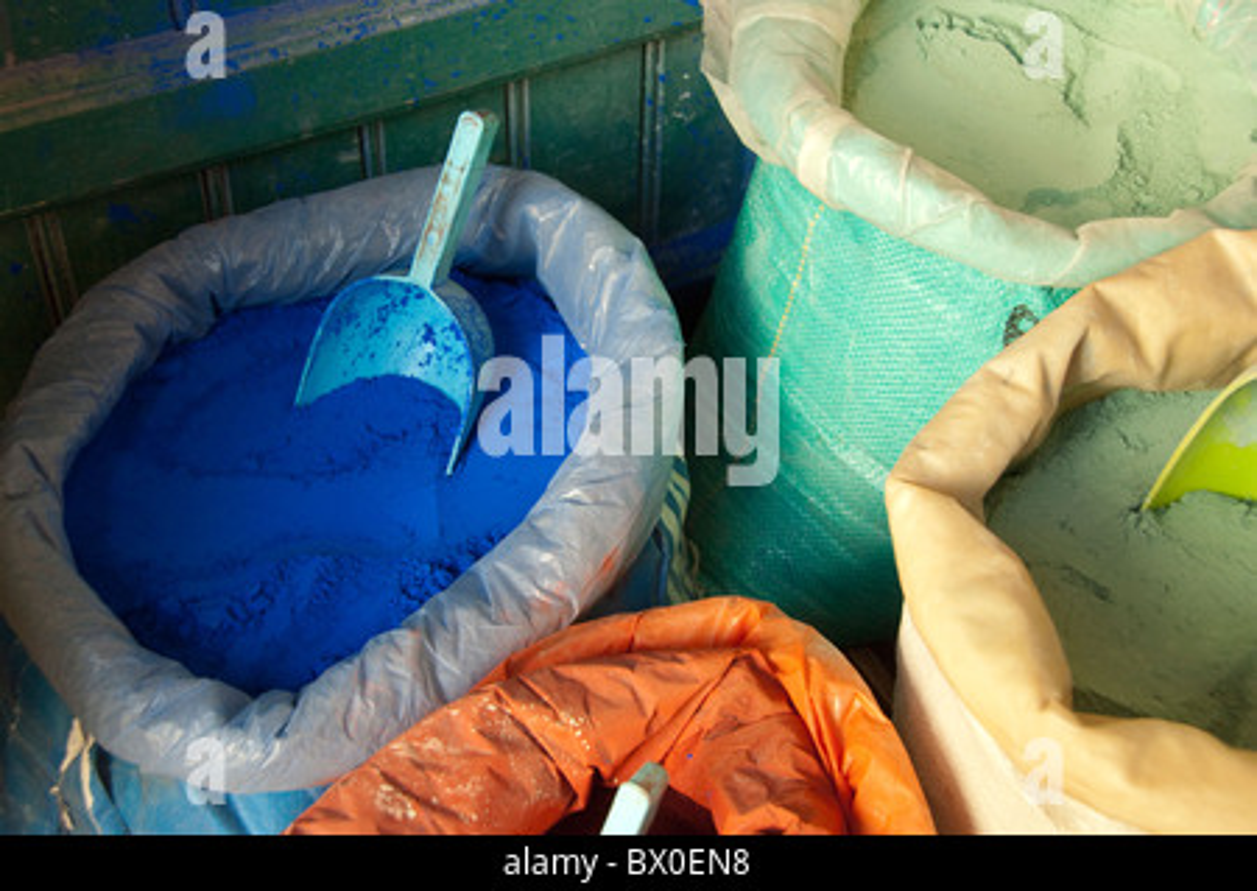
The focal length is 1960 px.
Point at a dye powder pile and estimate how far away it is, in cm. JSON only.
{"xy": [294, 495], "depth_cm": 132.6}
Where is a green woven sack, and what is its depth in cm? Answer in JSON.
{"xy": [836, 395], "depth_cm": 137.8}
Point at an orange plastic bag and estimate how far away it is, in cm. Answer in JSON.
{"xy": [641, 710], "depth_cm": 116.6}
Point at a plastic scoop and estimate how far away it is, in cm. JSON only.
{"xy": [417, 303], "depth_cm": 138.3}
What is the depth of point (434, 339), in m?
1.386
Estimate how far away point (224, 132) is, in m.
1.383
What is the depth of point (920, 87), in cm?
138.6
